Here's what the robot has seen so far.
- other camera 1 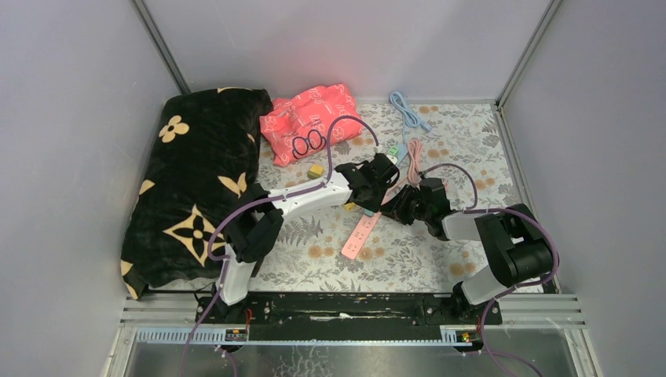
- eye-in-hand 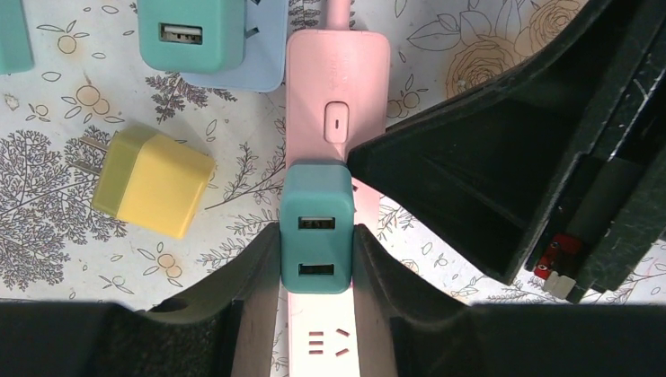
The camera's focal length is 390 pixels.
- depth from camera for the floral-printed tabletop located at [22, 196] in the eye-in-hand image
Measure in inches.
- 7.8 in
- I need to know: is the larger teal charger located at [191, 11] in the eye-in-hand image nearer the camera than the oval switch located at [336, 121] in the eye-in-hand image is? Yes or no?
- Yes
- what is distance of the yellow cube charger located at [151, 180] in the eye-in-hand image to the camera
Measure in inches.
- 6.8 in
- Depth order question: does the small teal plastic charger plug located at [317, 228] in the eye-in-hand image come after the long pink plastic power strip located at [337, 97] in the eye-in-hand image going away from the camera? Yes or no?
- No
